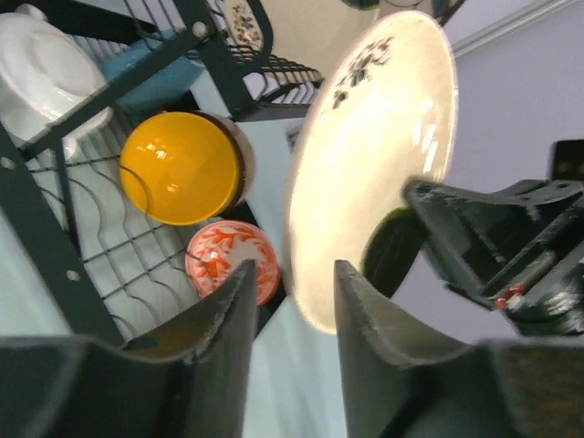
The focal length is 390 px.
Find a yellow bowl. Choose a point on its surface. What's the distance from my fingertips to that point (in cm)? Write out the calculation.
Where the fingertips would meet: pixel (294, 266), depth ≈ 14.9 cm
Yellow bowl: pixel (181, 172), depth ≈ 45.5 cm
Forward = object depth - fingertip depth = 45.5 - 14.9 = 30.6 cm
Right of the fingertips ≈ -13.7 cm
Down from the fingertips ≈ -7.3 cm
Straight-line distance = sqrt(forward^2 + right^2 + down^2) = sqrt(30.6^2 + (-13.7)^2 + (-7.3)^2) = 34.3 cm
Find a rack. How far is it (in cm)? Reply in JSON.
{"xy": [106, 255], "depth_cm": 37.3}
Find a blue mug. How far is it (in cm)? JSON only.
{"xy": [160, 91], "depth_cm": 45.0}
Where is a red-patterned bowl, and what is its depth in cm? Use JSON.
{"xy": [229, 242], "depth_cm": 49.9}
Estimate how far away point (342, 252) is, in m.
0.208
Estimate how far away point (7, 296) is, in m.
0.306
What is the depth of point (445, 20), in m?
0.379
